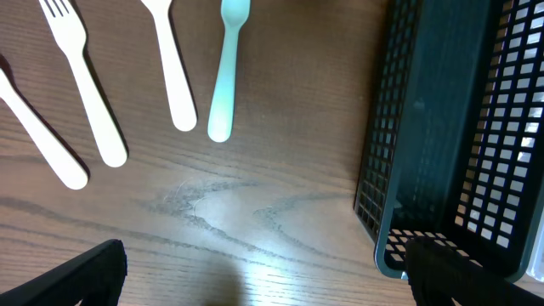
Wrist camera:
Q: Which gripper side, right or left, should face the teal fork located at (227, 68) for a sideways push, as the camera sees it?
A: left
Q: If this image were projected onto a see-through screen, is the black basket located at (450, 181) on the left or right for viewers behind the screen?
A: left
